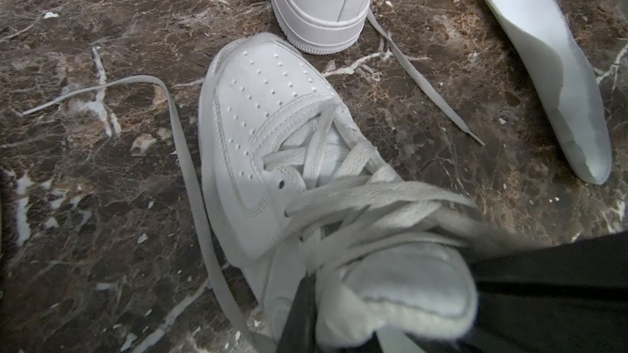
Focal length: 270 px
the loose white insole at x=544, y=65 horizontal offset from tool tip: 20.9 centimetres to the right
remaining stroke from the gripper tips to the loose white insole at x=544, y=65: 18.8 centimetres
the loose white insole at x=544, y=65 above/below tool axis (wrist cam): 3.3 centimetres up
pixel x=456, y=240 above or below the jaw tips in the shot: above
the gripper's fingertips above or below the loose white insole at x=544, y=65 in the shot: below
